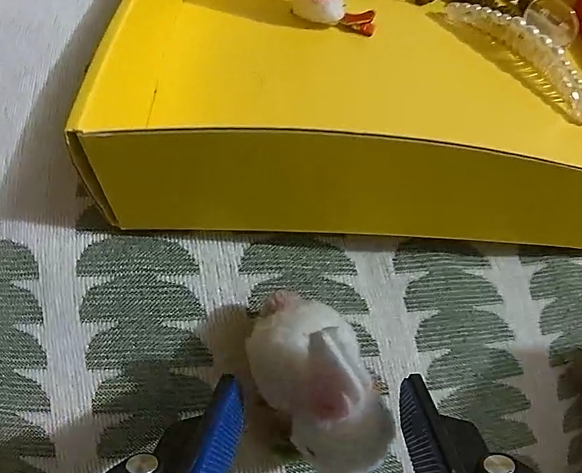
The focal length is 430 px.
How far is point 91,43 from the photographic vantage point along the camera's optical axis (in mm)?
193

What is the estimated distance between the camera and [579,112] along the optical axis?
21.0 centimetres

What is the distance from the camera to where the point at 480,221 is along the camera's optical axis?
6.13 inches

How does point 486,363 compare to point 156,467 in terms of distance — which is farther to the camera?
point 486,363

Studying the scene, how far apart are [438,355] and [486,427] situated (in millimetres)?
39

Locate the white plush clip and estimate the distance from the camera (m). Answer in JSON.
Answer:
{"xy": [323, 388], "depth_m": 0.105}

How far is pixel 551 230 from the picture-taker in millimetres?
161

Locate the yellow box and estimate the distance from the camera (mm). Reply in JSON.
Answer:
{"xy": [312, 172], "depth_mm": 129}

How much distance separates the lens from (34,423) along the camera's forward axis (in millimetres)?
124

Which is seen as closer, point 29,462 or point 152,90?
point 29,462

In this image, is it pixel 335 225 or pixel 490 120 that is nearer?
pixel 335 225

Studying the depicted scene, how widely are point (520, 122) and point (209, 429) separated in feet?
0.703

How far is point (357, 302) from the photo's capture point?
0.550ft

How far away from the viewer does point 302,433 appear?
11.2cm

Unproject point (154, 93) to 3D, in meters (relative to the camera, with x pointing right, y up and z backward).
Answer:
(-0.064, 0.067, -0.185)

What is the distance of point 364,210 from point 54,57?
17.9 centimetres

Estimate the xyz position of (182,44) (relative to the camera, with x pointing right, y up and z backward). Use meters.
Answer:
(-0.057, 0.101, -0.204)

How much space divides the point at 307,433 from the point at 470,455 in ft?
0.159

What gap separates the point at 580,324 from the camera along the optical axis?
173 millimetres
